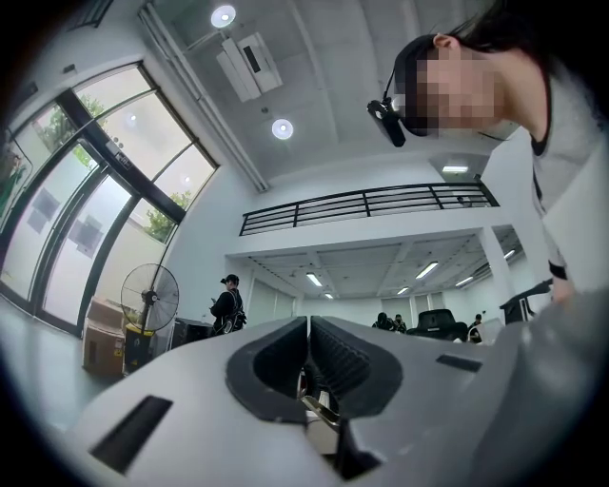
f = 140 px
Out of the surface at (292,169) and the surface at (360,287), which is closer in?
The surface at (292,169)
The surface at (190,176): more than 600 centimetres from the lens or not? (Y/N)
N
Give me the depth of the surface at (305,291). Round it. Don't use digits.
Six hundred thirty-eight centimetres
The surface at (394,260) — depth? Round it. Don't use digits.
Three hundred thirteen centimetres
